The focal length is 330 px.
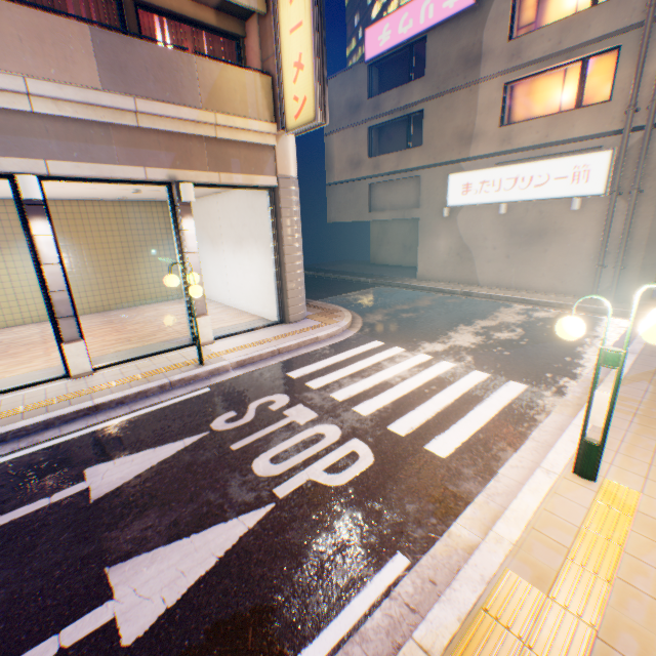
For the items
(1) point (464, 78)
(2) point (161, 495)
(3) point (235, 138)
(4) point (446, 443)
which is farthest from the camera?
(1) point (464, 78)

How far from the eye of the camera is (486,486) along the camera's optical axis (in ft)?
13.8

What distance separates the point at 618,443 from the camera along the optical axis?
4598mm

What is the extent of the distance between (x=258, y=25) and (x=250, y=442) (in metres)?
10.5

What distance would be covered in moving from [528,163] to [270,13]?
10812 mm

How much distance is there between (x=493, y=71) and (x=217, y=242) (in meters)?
13.5

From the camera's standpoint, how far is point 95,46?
6.36 meters

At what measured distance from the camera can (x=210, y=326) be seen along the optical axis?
919cm

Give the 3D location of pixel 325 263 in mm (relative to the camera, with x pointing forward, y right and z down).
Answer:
(28031, -219, -5475)

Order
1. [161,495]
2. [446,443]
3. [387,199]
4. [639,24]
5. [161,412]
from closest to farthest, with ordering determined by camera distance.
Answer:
1. [161,495]
2. [446,443]
3. [161,412]
4. [639,24]
5. [387,199]

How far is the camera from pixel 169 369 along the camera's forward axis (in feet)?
25.2

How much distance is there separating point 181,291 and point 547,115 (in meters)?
17.0

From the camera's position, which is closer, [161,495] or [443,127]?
[161,495]

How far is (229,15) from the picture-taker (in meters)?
8.96

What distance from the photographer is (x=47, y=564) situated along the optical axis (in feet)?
11.3

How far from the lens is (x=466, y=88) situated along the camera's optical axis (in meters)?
14.5

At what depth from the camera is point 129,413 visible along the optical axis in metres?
6.28

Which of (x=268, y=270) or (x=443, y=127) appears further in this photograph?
(x=443, y=127)

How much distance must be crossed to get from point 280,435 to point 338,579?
2.52 meters

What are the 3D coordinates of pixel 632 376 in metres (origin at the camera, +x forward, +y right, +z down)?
(6.46, 6.01, 0.96)

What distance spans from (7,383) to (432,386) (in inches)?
366

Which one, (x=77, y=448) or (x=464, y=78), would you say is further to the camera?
(x=464, y=78)

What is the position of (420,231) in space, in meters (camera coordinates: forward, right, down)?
(17.80, 5.03, -5.26)
